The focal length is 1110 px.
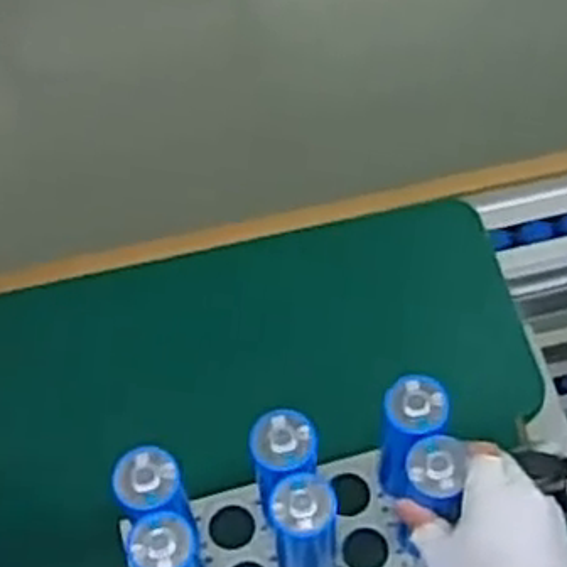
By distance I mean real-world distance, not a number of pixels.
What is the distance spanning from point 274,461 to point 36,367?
318 mm

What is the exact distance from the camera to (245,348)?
37.37 inches

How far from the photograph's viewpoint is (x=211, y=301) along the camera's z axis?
96.9cm

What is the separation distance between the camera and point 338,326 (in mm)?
948

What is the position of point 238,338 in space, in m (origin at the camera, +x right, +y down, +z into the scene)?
(-0.038, 0.047, 0.953)

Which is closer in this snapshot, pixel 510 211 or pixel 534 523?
pixel 534 523

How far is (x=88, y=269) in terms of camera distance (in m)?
0.960

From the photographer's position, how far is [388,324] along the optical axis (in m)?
0.938

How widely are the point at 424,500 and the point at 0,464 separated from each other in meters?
0.369

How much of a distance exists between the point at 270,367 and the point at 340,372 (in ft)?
0.194

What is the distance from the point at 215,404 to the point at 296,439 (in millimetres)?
261

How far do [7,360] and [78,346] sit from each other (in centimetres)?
5.8

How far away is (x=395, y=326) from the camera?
3.075ft

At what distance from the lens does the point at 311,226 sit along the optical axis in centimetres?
97.7

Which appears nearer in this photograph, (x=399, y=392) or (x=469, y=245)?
(x=399, y=392)

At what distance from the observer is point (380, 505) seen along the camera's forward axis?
2.584ft

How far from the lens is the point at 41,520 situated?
0.847m

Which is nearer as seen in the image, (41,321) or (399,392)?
(399,392)

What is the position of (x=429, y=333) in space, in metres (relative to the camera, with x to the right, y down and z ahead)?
(0.121, 0.041, 0.921)

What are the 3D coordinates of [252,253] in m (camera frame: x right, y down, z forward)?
(-0.027, -0.026, 0.981)

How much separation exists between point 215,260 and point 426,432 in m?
0.355
